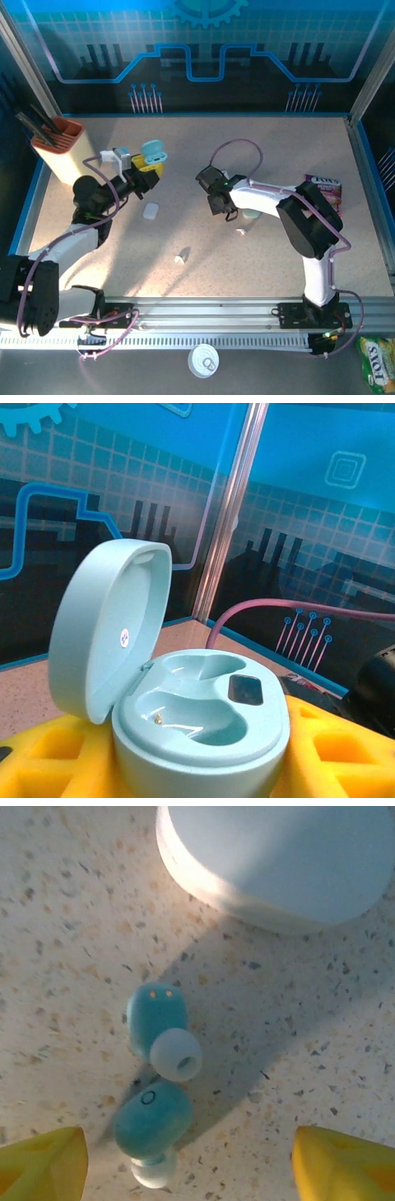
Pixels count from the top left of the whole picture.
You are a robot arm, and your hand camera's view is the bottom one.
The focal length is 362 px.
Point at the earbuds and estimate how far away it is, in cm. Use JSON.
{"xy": [157, 1064], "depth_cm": 8.4}
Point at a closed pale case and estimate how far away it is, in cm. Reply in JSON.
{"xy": [274, 853], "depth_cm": 8.0}
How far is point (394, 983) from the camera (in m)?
0.117
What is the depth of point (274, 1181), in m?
0.110
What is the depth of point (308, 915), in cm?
8.5
